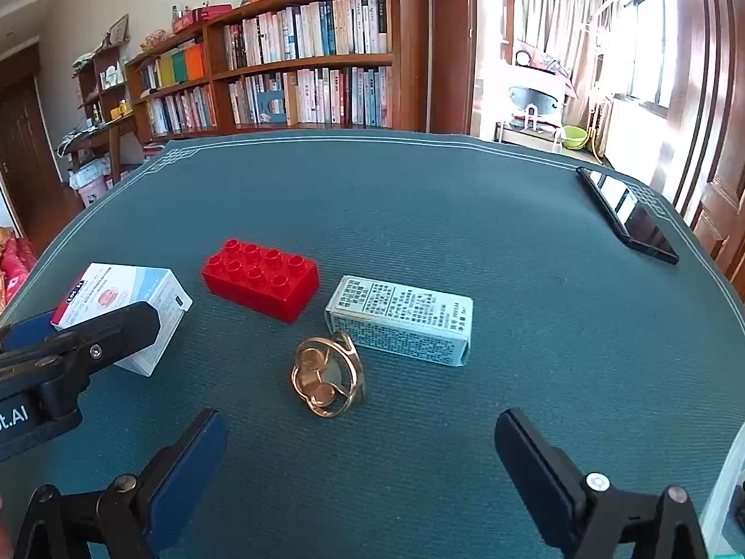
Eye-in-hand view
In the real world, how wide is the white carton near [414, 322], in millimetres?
32mm
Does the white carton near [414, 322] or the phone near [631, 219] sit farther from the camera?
The phone
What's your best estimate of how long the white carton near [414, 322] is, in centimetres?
6.4cm
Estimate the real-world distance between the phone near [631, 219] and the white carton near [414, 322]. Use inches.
10.8in
